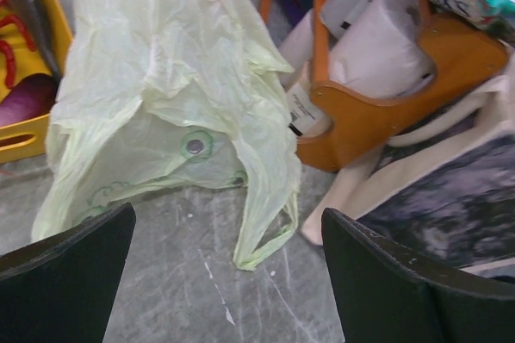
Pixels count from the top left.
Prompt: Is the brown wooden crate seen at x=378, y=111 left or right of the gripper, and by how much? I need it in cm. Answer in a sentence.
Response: The left/right displacement of the brown wooden crate seen at x=378, y=111 relative to the tool tip is 18.8 cm right.

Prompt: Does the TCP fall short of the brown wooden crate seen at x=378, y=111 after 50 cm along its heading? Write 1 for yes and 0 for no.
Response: 0

